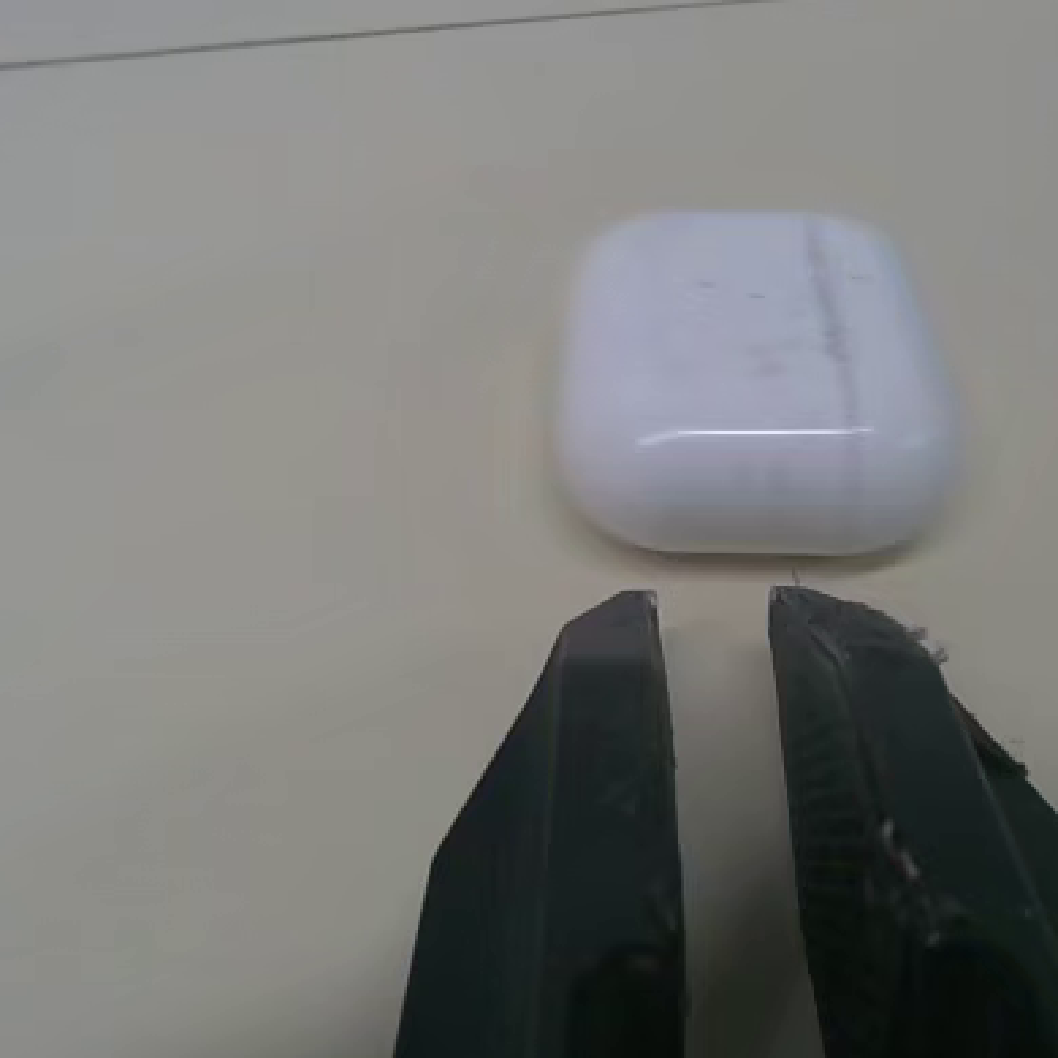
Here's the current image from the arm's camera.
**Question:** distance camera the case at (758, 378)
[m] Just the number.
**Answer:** 0.108

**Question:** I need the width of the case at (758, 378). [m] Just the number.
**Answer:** 0.041

